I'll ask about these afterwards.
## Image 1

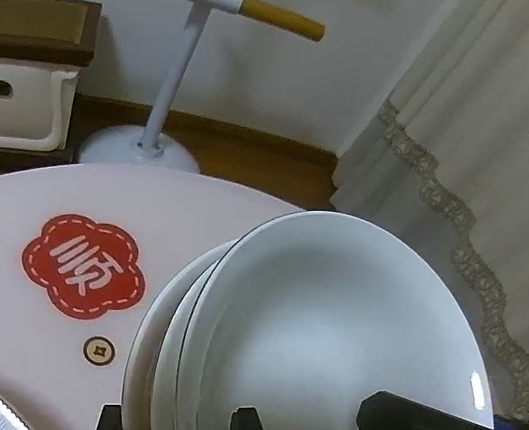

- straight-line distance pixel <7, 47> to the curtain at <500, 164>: 120.8 centimetres
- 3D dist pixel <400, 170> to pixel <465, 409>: 125.6 centimetres
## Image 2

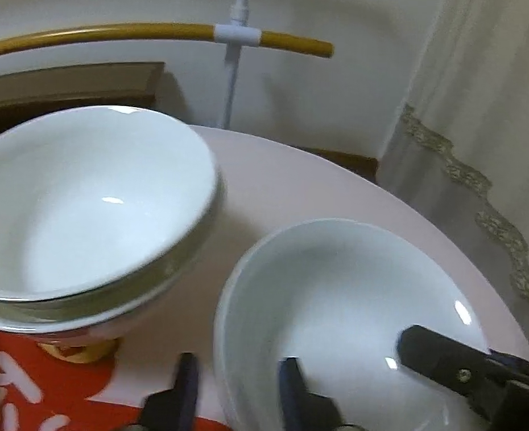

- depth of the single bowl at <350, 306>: 15.2 centimetres
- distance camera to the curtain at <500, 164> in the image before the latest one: 103.9 centimetres
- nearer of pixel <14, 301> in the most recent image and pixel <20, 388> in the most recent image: pixel <14, 301> in the most recent image
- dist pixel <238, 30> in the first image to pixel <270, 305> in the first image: 136.2 centimetres
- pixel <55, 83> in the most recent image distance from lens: 98.9 centimetres
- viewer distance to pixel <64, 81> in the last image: 100.3 centimetres
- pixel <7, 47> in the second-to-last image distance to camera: 83.6 centimetres
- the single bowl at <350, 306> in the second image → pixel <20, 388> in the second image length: 16.4 centimetres
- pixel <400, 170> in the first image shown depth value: 132.9 centimetres
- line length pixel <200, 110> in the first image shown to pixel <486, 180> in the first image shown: 97.7 centimetres
